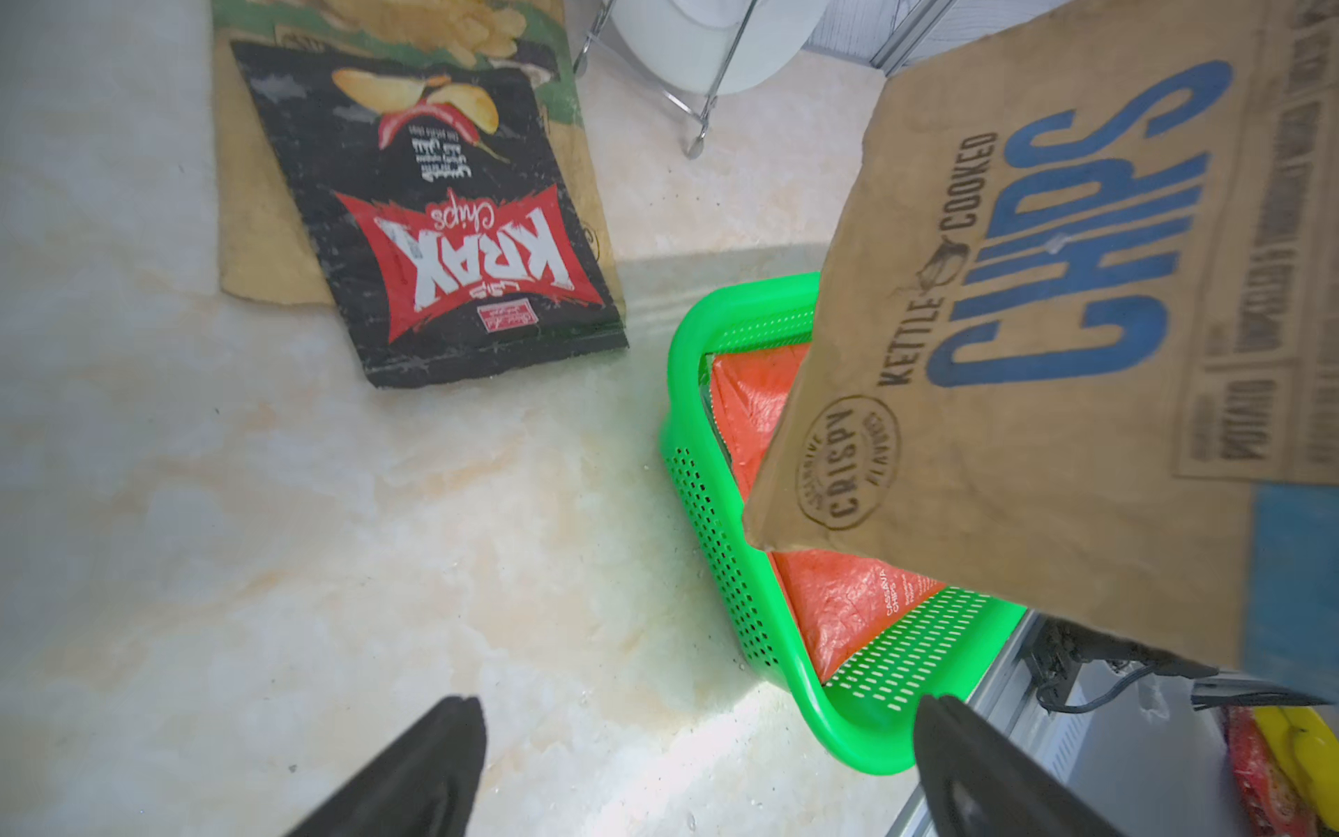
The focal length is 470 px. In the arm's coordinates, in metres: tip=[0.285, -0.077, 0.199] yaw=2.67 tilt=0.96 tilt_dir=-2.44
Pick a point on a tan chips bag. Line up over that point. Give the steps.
Tan chips bag: pixel (1118, 381)
Spot straight below the gripper: (510, 671)
Error right in the picture ≈ 0.066 m
Error up in the picture ≈ 0.057 m
Picture right, in the arm's axes = (cos(yaw), sin(yaw)) = (cos(2.67), sin(2.67)) = (-0.891, 0.454)
Picture up, in the arm's axes = (-sin(yaw), cos(yaw)) = (-0.454, -0.891)
Move = error right * picture right + error up * picture up = 0.066 * (-0.891, 0.454) + 0.057 * (-0.454, -0.891) = (-0.085, -0.021) m
Target = tip + move = (0.285, -0.077) + (-0.085, -0.021) = (0.200, -0.098) m
Distance to move = sqrt((-0.085)^2 + (-0.021)^2) = 0.088 m
Lined up before moving (within 0.02 m)? 0.088 >= 0.02, so no
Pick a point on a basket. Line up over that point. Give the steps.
Basket: pixel (932, 655)
Spot straight below the gripper: (510, 671)
Error right in the picture ≈ 0.249 m
Error up in the picture ≈ 0.007 m
Picture right, in the arm's axes = (cos(yaw), sin(yaw)) = (cos(2.67), sin(2.67)) = (-0.891, 0.454)
Picture up, in the arm's axes = (-sin(yaw), cos(yaw)) = (-0.454, -0.891)
Move = error right * picture right + error up * picture up = 0.249 * (-0.891, 0.454) + 0.007 * (-0.454, -0.891) = (-0.225, 0.107) m
Target = tip + move = (0.285, -0.077) + (-0.225, 0.107) = (0.060, 0.030) m
Distance to move = sqrt((-0.225)^2 + 0.107^2) = 0.249 m
Lined up before moving (within 0.02 m)? 0.249 >= 0.02, so no
